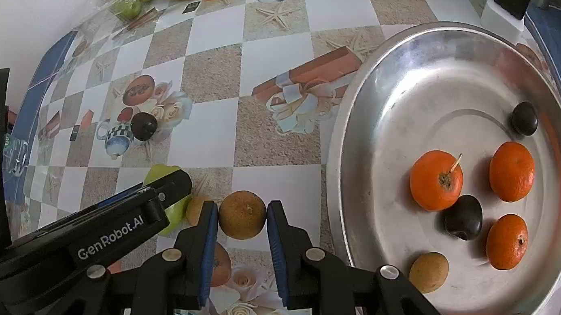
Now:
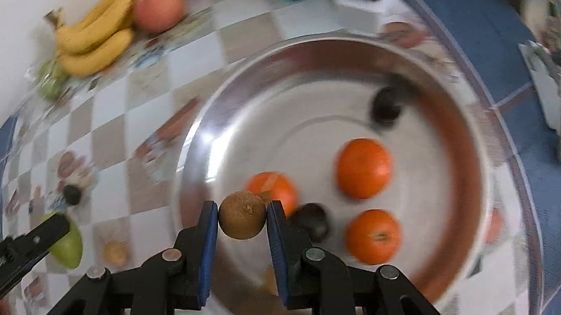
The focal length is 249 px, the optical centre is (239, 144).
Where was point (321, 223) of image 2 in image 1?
[477, 217]
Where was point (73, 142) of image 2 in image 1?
[153, 66]
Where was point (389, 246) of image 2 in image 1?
[521, 252]
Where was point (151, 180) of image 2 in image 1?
[277, 128]
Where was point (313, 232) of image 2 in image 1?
[468, 226]
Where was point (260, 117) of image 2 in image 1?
[421, 90]
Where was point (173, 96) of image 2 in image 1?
[313, 38]
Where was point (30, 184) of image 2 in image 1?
[80, 108]
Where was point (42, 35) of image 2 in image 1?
out of view
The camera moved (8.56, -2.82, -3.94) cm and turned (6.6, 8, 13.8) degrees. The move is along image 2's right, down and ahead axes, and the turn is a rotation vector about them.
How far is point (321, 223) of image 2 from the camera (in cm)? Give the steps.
In image 1: (477, 217)
Lens distortion: too large to triangulate
Depth by eye ≈ 14.6 cm
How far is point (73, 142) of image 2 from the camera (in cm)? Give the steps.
In image 1: (153, 66)
Lens distortion: too large to triangulate
Depth by eye ≈ 30.0 cm
